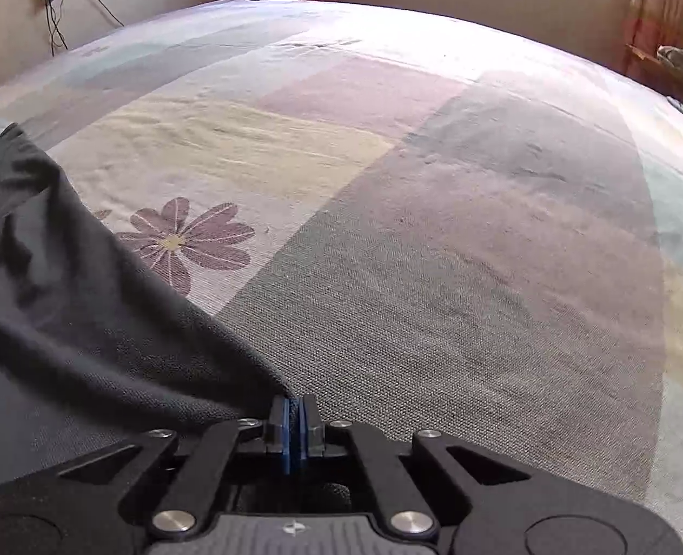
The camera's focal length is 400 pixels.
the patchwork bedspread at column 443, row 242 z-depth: 24.2 cm
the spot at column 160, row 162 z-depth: 31.8 cm
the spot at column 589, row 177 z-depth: 31.9 cm
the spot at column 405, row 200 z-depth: 27.0 cm
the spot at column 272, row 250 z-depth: 23.5 cm
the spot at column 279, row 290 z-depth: 21.2 cm
